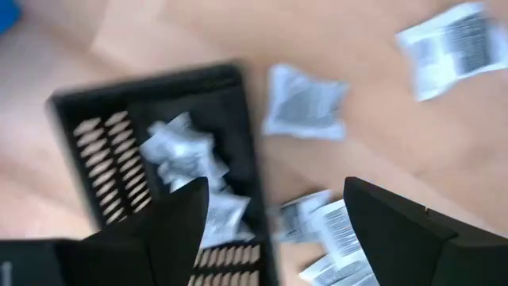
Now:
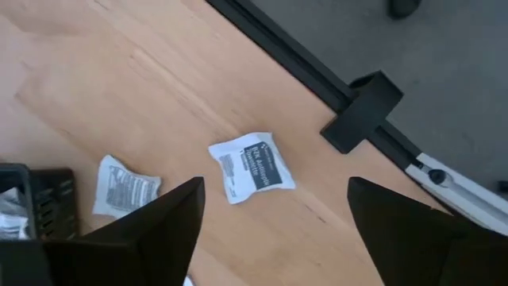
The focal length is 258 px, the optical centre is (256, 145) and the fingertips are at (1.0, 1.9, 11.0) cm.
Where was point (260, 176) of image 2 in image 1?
[467, 58]
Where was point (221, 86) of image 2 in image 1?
out of view
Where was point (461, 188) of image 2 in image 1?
out of view
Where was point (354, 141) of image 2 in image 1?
out of view
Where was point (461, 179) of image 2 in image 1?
out of view
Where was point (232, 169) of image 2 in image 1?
[427, 56]
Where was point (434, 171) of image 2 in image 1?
out of view
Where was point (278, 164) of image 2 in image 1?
[492, 38]
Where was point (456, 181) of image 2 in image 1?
out of view
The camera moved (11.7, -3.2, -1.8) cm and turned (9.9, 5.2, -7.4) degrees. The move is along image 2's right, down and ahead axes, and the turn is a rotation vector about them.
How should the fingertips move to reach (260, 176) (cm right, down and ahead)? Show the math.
In image 1: (467, 58)
Lens distortion: small
Corrected for the turn = (467, 58) rotated by (-9.9, -5.2, 7.4) degrees = (430, 133)
Shift in x = 430 - 260 = 170 px
Pixels from centre = 430 - 256 = 174 px
Depth = (focal length × move right - pixels from centre × move ahead) / shift = (258 × 11.7 - 174 × (-1.8)) / 170 = (3018.6 - (-313.2)) / 170 = 3331.8 / 170 = 19.6 cm
Right of the camera = (x - centre x) × depth / focal length = (260 - 256) × 19.6 / 258 = 0.3 cm
Down from the camera = (y - centre y) × depth / focal length = (176 - 145) × 19.6 / 258 = 2.4 cm
From the fingertips = (right, down, depth) - fingertips = (0.3, 2.4, 19.6) - (1.0, 1.9, 11.0) = (-0.7, 0.5, 8.6) cm
Between the fingers? no
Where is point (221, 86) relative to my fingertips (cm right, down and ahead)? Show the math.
In image 1: out of view, so can't triangulate
Depth by eye ≈ 20.2 cm
Right of the camera = (x - centre x) × depth / focal length = (221 - 256) × 20.2 / 258 = -2.7 cm
Down from the camera = (y - centre y) × depth / focal length = (86 - 145) × 20.2 / 258 = -4.6 cm
From the fingertips = (right, down, depth) - fingertips = (-2.7, -4.6, 20.2) - (1.0, 1.9, 11.0) = (-3.7, -6.5, 9.2) cm
Between the fingers? no
